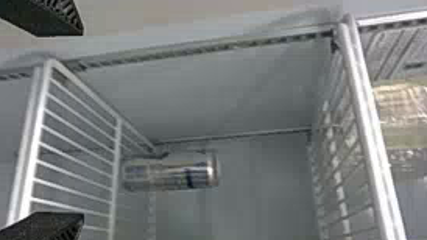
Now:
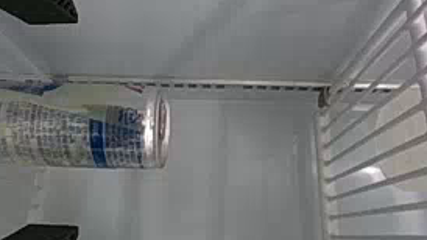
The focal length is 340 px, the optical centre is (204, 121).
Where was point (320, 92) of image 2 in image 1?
[307, 133]
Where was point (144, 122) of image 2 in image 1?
[207, 167]
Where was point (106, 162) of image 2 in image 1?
[193, 186]
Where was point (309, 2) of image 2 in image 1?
[278, 99]
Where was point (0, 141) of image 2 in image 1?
[148, 181]
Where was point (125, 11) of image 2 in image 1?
[191, 112]
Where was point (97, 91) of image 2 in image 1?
[185, 155]
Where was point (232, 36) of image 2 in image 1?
[246, 114]
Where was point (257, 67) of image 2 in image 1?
[265, 124]
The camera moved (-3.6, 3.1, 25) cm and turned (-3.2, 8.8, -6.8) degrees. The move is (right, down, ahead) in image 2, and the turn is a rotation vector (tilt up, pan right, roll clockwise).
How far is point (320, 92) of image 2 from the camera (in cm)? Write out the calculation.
In image 1: (307, 133)
Lens distortion: small
With the camera's turn undone = (307, 133) rotated by (3.2, -8.8, 6.8) degrees = (251, 123)
Shift in x = 251 - 320 = -69 px
Pixels from centre = 251 - 204 = 47 px
Depth = (focal length * move right - pixels from centre * move ahead) / shift = (340 * (-3.6) - 47 * 25) / (-69) = (-1224 - 1175) / (-69) = -2399 / (-69) = 34.8 cm
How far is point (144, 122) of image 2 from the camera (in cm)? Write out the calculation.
In image 1: (207, 167)
Lens distortion: small
With the camera's turn undone = (207, 167) rotated by (3.2, -8.8, 6.8) degrees = (150, 145)
Shift in y = 145 - 122 = 23 px
Pixels from centre = 145 - 121 = 24 px
Depth = (focal length * move down - pixels from centre * move ahead) / shift = (340 * 3.1 - 24 * 25) / 23 = (1054 - 600) / 23 = 454 / 23 = 19.7 cm
